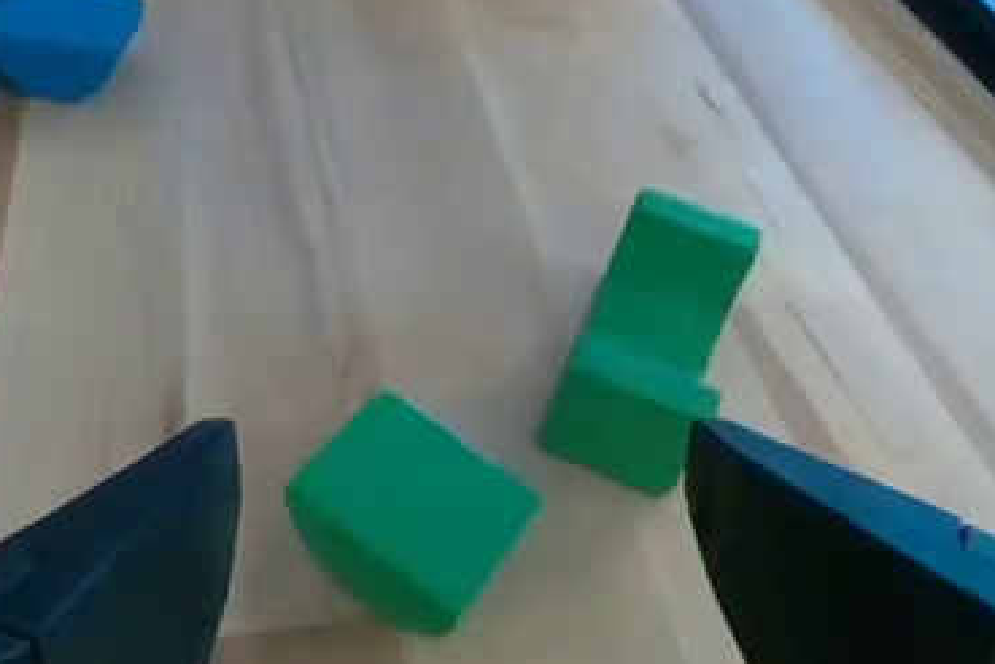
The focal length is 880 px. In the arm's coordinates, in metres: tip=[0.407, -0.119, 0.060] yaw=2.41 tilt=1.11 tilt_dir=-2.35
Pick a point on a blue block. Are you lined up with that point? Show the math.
Blue block: at (60, 28)
Going straight down, the gripper lands at: (424, 623)
Offset right in the image ~ -0.098 m
Offset up in the image ~ 0.158 m
Image right, in the arm's axes = (cos(yaw), sin(yaw)) = (cos(2.41), sin(2.41)) = (-0.744, 0.668)
Image up, in the arm's axes = (-sin(yaw), cos(yaw)) = (-0.668, -0.744)
Move = offset right * image right + offset up * image up = -0.098 * (-0.744, 0.668) + 0.158 * (-0.668, -0.744) = (-0.033, -0.183) m
Goal = tip + move = (0.407, -0.119) + (-0.033, -0.183) = (0.374, -0.302) m
Length of the move = sqrt((-0.033)**2 + (-0.183)**2) = 0.186 m
Lined up (within 0.02 m)? 0.186 >= 0.02, so no
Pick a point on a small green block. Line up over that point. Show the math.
Small green block: at (688, 249)
Going straight down, the gripper lands at: (424, 623)
Offset right in the image ~ 0.060 m
Offset up in the image ~ 0.083 m
Image right, in the arm's axes = (cos(yaw), sin(yaw)) = (cos(2.41), sin(2.41)) = (-0.744, 0.668)
Image up, in the arm's axes = (-sin(yaw), cos(yaw)) = (-0.668, -0.744)
Move = offset right * image right + offset up * image up = 0.060 * (-0.744, 0.668) + 0.083 * (-0.668, -0.744) = (-0.100, -0.022) m
Goal = tip + move = (0.407, -0.119) + (-0.100, -0.022) = (0.307, -0.141) m
Length of the move = sqrt((-0.100)**2 + (-0.022)**2) = 0.102 m
Lined up before moving (within 0.02 m)? 0.102 >= 0.02, so no
